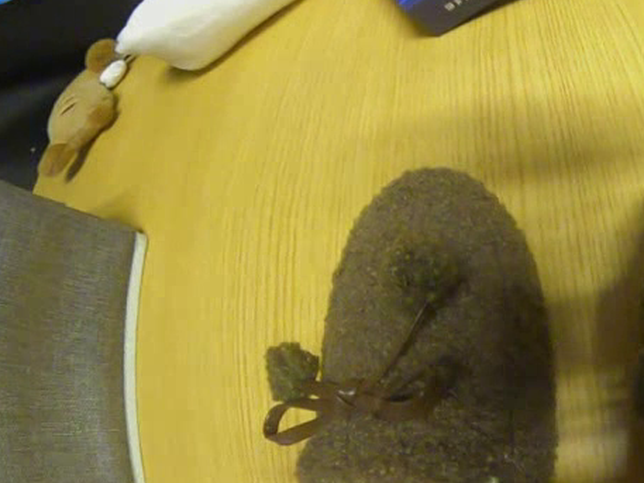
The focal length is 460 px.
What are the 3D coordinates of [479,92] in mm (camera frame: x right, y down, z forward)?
(74, -93, 226)

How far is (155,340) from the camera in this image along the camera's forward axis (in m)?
0.32

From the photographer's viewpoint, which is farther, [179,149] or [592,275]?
[179,149]

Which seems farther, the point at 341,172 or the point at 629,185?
the point at 341,172

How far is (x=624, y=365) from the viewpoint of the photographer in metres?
0.14

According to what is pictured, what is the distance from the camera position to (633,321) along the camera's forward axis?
0.14 metres

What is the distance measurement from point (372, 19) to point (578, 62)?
0.564ft

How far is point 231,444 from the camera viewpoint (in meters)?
0.24

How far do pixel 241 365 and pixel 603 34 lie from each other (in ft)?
0.94

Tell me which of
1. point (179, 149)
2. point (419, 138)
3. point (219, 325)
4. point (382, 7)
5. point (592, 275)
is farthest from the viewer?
point (179, 149)

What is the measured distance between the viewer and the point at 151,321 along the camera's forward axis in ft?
1.07

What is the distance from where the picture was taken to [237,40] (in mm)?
401

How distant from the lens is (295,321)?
9.31 inches

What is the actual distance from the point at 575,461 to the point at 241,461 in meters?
0.18

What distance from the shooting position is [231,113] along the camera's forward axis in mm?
359

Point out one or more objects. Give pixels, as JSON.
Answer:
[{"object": "grey fabric storage box", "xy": [40, 372]}]

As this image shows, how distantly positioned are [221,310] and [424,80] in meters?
0.19

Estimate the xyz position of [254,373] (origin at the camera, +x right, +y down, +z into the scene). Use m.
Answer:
(-0.040, 0.077, 0.242)
